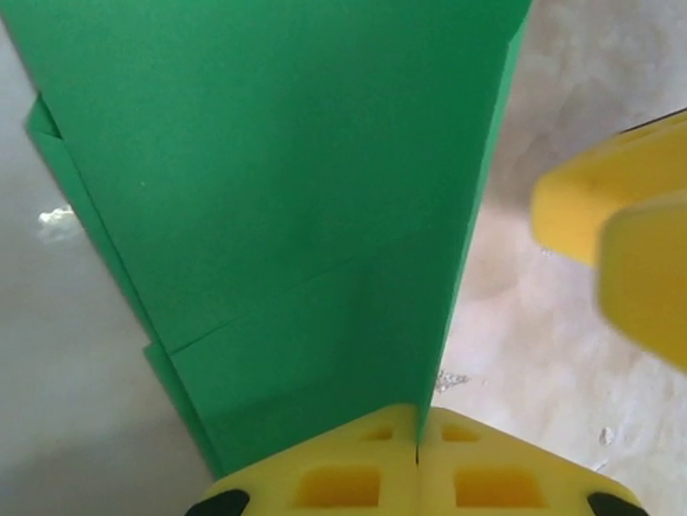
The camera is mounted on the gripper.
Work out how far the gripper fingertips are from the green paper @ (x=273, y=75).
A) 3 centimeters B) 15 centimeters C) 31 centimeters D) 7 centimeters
D
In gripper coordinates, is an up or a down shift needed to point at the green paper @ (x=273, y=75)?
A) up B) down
A
